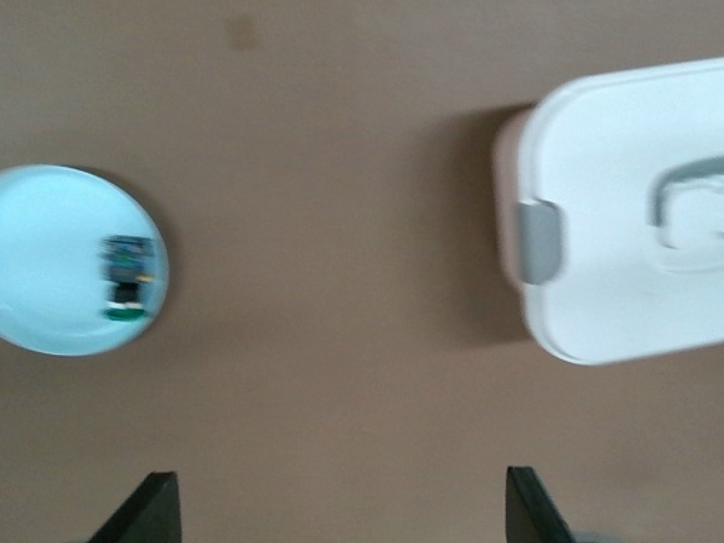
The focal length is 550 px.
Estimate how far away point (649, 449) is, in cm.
68.8
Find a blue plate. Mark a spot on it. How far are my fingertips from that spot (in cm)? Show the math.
Where the fingertips would meet: pixel (346, 478), depth ≈ 16.4 cm
Blue plate: pixel (26, 234), depth ≈ 51.7 cm
Ahead = object depth − fingertip depth = 51.7 − 16.4 = 35.3 cm
Right of the fingertips ≈ -32.4 cm
Down from the fingertips ≈ -9.6 cm
Straight-line distance = √(ahead² + right² + down²) = √(35.3² + (-32.4)² + (-9.6)²) = 48.9 cm
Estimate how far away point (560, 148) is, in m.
0.42
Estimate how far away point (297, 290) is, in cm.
57.2
